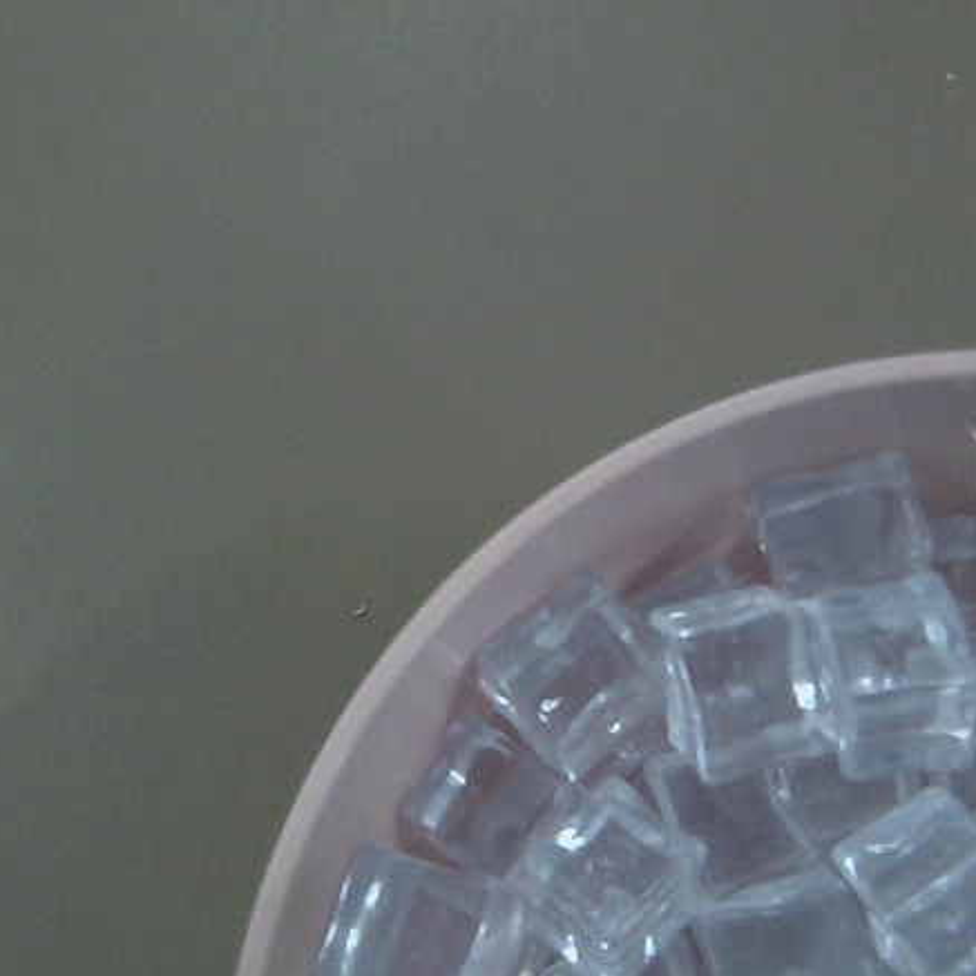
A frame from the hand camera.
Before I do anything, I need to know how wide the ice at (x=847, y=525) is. About 0.018 meters, judging by the image.
